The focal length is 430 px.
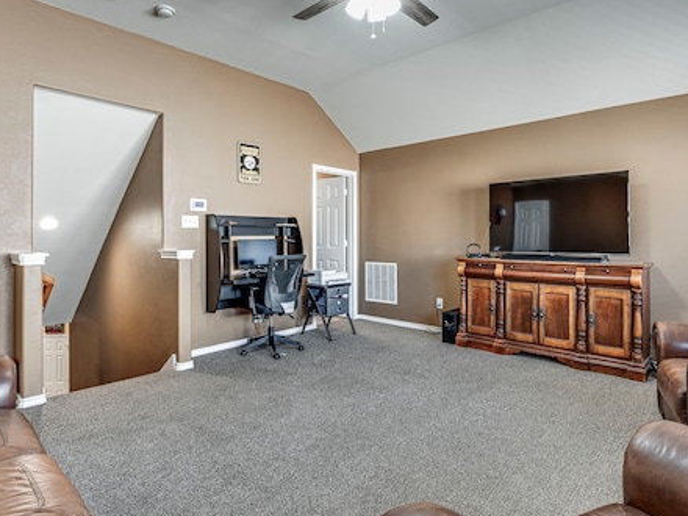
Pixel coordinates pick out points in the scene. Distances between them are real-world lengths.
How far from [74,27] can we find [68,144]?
1.00m

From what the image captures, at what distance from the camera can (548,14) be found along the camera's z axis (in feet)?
11.1

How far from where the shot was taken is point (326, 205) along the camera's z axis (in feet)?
20.2

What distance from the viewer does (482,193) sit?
4.88 m

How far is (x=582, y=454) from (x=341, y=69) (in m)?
4.09

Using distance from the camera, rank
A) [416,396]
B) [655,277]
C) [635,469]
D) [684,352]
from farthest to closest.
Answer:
[655,277]
[416,396]
[684,352]
[635,469]

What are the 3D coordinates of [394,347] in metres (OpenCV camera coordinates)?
(0.54, 0.93, 4.52)

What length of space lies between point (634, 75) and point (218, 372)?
4.41 metres

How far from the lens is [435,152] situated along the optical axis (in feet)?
17.3

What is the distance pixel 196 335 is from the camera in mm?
4321

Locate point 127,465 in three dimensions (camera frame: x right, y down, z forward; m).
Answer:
(-1.11, 1.06, 2.27)

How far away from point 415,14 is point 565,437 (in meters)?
2.83

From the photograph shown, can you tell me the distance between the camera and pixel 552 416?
110 inches

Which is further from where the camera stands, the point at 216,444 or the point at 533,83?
the point at 533,83

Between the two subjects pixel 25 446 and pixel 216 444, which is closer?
pixel 25 446

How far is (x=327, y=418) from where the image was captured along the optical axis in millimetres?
2805

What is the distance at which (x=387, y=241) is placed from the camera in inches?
227

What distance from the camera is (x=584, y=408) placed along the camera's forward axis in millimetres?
2918

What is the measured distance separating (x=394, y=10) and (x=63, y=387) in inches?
245

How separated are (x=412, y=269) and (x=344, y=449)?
337 cm

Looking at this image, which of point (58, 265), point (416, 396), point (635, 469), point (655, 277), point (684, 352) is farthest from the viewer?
point (58, 265)

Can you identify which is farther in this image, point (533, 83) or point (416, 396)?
point (533, 83)

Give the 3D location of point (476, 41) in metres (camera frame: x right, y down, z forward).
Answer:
(1.21, -1.99, 3.85)
